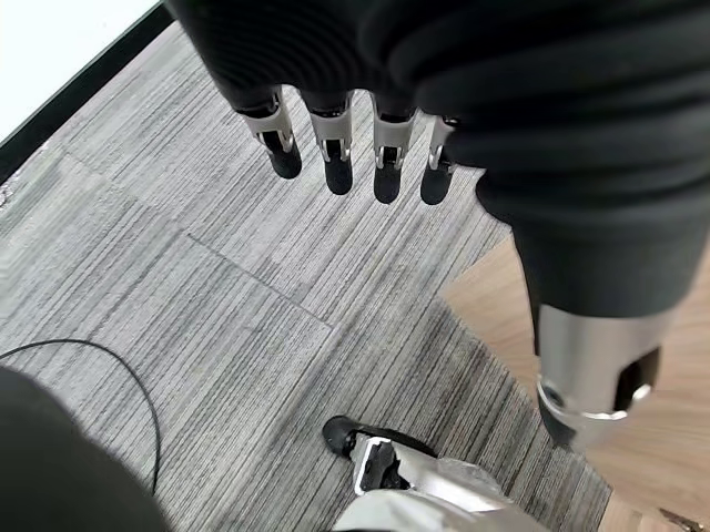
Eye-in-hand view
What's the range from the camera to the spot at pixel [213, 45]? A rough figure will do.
7 cm
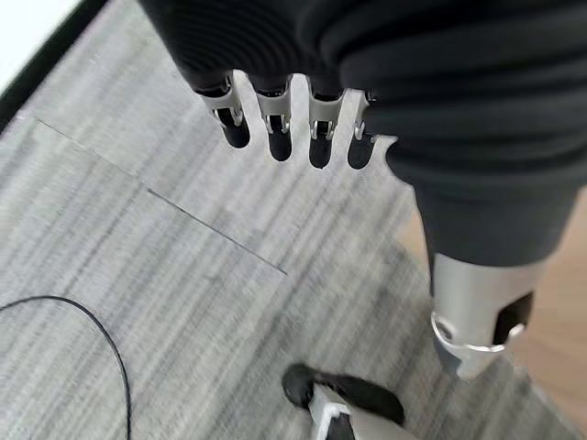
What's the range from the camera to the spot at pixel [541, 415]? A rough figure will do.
44 cm
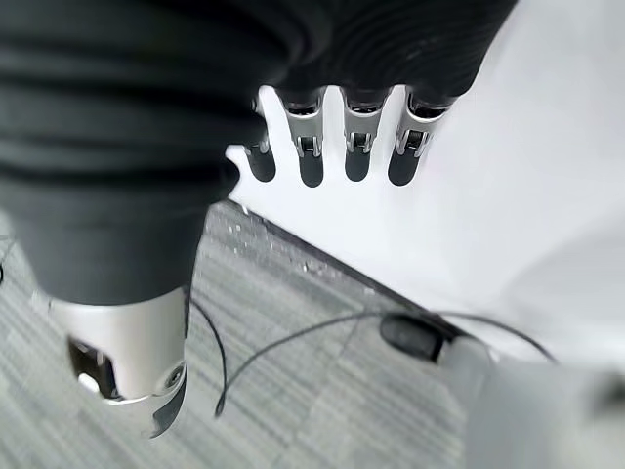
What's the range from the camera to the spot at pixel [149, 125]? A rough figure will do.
5 cm
